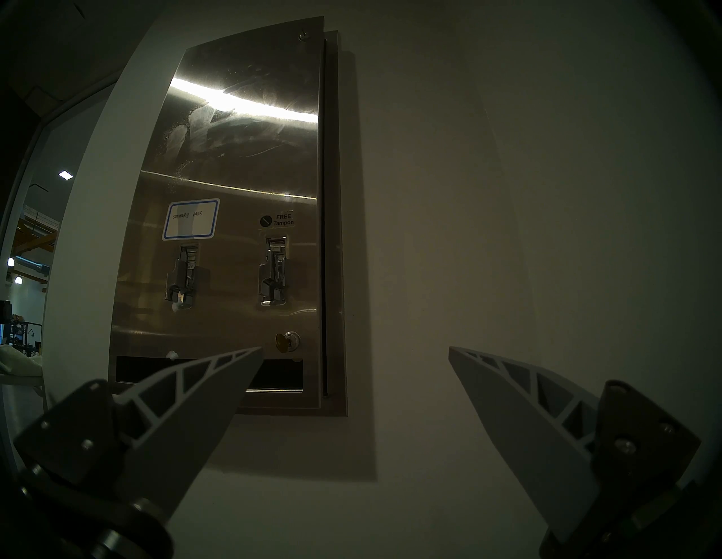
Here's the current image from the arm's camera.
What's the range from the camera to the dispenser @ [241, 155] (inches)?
14.8 in.
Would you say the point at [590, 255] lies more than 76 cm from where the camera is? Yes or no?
No.
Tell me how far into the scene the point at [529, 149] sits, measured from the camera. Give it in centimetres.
39.9 cm.
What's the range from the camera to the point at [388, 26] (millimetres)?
505 mm.
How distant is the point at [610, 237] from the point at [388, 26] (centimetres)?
58.9 cm.
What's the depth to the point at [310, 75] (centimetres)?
40.4 cm.
